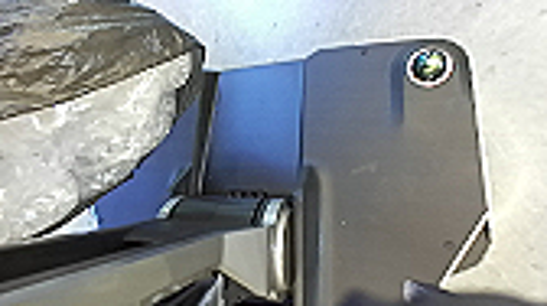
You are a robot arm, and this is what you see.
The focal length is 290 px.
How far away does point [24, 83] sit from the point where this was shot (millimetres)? Somewhere near 203 millimetres.
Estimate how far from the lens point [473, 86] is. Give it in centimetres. Estimated at 37.4 centimetres.
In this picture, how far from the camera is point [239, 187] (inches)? It's about 19.3 inches away.
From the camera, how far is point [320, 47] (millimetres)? I'd say 704 millimetres.
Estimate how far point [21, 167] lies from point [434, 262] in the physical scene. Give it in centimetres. About 43.5 centimetres, straight-line.
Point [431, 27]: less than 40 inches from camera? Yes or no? Yes
